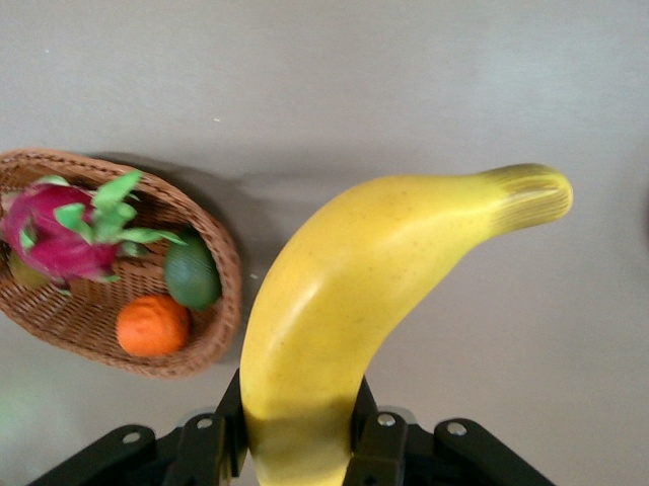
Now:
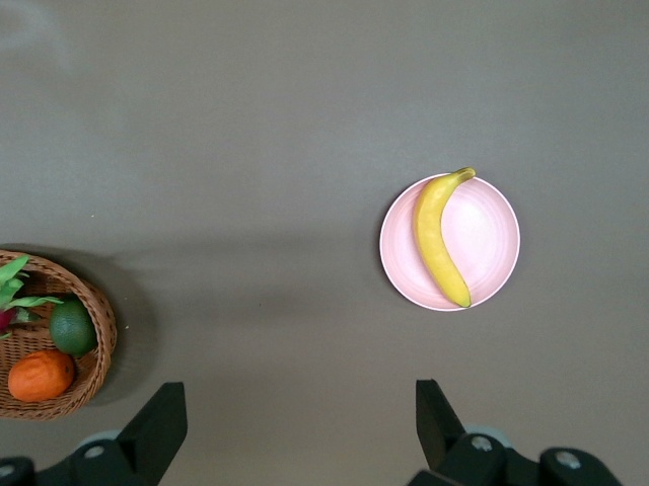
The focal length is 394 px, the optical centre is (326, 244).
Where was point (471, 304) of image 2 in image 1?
out of view
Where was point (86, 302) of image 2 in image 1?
[211, 243]
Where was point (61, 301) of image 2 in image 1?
[180, 240]
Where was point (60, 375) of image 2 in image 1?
[175, 330]
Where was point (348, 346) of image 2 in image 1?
[565, 341]
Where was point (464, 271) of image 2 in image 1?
out of view
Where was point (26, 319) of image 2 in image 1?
[134, 253]
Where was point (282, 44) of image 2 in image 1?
out of view
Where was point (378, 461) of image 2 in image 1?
out of view
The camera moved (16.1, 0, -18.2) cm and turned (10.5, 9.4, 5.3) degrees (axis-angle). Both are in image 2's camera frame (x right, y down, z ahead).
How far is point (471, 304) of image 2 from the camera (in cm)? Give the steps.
Same point in image 1: out of view, so can't triangulate
Estimated depth ≈ 55.2 cm
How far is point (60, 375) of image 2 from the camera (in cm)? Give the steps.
Same point in image 1: (175, 330)
Lens distortion: small
Without the rotation = (175, 330) rotated by (-10.5, -9.4, -5.3) degrees = (95, 440)
Disparity in y = 440 − 375 = 65 px
Pixels from centre = 440 − 244 = 196 px
Depth = (focal length × move down − pixels from centre × move ahead) / disparity = (394 × 0 − 196 × (-18.2)) / 65 = (0 − (-3567.2)) / 65 = 3567.2 / 65 = 54.9 cm
